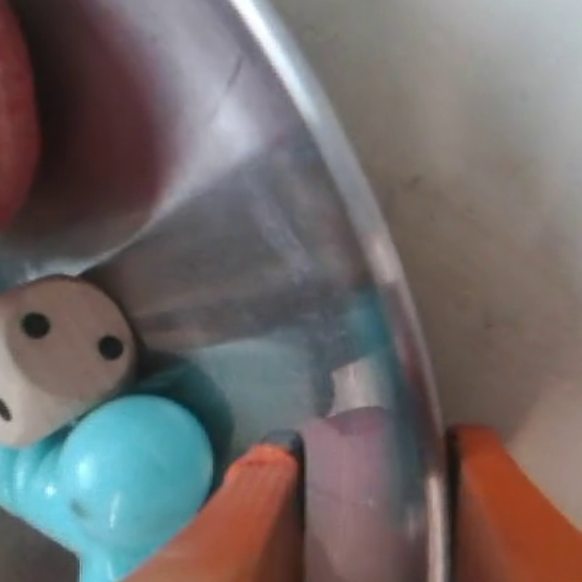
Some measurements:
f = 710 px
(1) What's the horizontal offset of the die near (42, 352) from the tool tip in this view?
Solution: 0.060 m left.
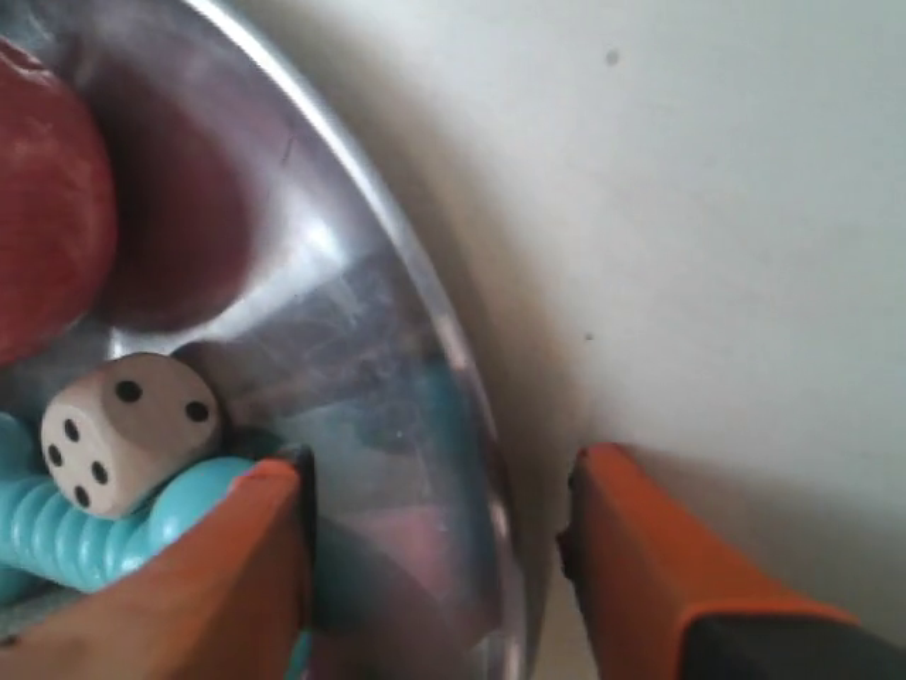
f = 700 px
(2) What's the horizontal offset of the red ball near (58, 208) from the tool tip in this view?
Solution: 0.075 m left.
